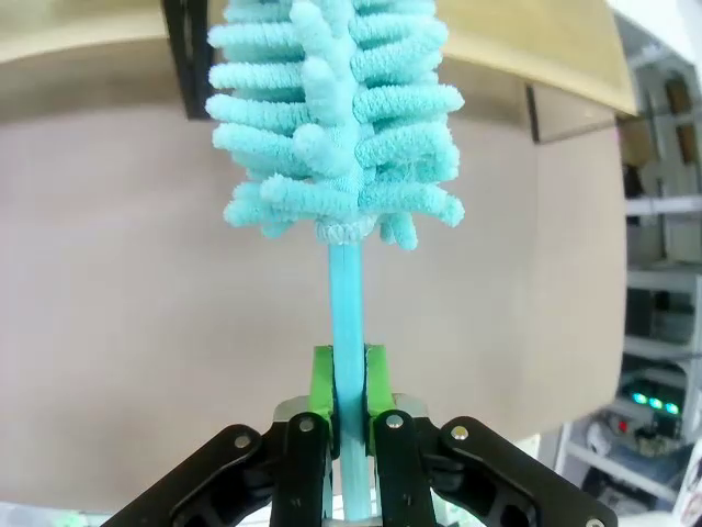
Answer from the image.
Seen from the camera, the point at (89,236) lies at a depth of 12.4 inches.
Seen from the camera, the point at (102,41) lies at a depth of 6.8 inches.
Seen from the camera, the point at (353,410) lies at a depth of 5.0 inches.
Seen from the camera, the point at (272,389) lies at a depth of 14.9 inches.
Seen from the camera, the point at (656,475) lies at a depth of 52.5 inches.
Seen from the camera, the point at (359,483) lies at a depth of 5.2 inches.
